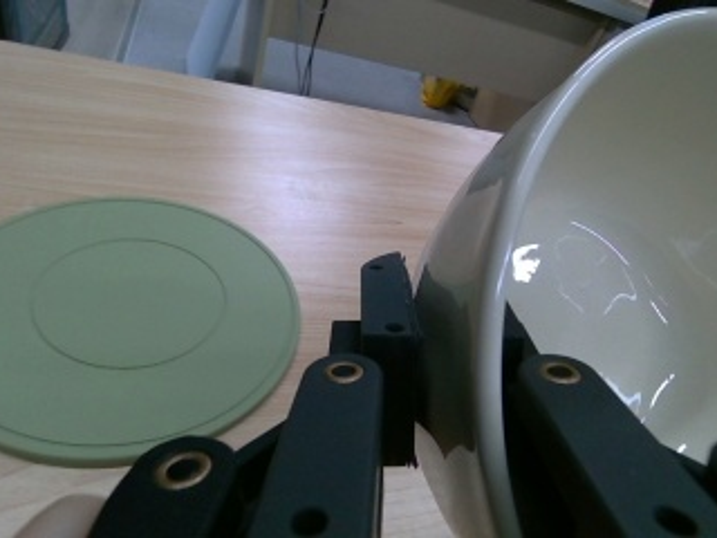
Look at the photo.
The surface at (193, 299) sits 0.246 m from the camera.
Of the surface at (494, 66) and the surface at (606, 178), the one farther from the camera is the surface at (494, 66).
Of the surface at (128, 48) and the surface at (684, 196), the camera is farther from the surface at (128, 48).
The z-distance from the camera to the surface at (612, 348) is 0.157 m.
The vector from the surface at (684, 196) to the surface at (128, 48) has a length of 2.084 m.
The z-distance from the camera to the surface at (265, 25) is 1.501 m.
